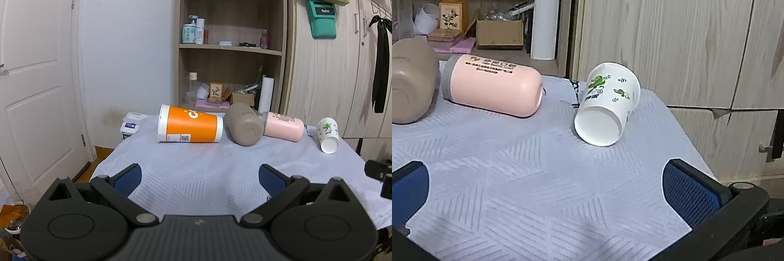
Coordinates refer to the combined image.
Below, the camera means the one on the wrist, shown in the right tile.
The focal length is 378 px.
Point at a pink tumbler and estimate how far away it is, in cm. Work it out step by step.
Pixel: (493, 79)
Opposite edges: (440, 74), (542, 96)
Size in the image = √((542 − 440)² + (96 − 74)²) = 104 px
Physical size ≈ 12.8 cm
Depth = focal length × physical size / size in the image = 378 × 12.8 / 104 = 46.5 cm
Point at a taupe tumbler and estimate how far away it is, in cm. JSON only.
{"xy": [405, 81], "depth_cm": 39.1}
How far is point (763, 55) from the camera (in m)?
0.793
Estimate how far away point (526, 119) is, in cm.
44.8
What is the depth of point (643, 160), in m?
0.379
